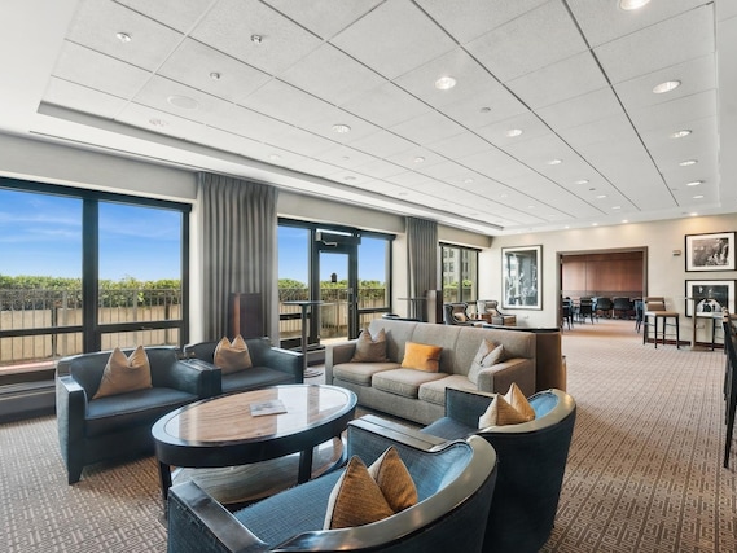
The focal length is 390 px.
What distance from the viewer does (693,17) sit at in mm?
2123

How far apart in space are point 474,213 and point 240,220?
484 cm

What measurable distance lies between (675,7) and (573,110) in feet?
4.20

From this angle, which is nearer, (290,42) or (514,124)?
(290,42)

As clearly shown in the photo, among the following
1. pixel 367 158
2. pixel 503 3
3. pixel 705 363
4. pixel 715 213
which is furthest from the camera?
pixel 715 213

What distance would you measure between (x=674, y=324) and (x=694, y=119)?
662cm

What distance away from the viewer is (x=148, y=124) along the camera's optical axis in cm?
377

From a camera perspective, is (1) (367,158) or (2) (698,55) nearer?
(2) (698,55)

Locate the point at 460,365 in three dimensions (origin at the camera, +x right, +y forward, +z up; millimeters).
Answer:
(919, 3864, -888)

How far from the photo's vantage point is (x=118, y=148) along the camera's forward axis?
4194mm

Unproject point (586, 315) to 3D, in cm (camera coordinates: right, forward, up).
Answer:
(747, 1316, -133)

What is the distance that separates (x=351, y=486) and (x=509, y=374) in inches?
96.7

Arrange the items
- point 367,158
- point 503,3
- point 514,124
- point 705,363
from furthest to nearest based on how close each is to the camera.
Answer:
point 705,363 → point 367,158 → point 514,124 → point 503,3

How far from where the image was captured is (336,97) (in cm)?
316

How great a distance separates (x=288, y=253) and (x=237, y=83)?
12.3ft

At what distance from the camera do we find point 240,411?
8.91ft

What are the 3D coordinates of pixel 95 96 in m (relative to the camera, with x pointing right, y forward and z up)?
(-2.17, 3.19, 1.43)

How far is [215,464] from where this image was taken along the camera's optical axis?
7.03 feet

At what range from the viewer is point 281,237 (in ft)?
21.1

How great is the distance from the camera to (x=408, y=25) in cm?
226

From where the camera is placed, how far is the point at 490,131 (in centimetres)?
380

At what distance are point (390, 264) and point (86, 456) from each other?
21.0 feet
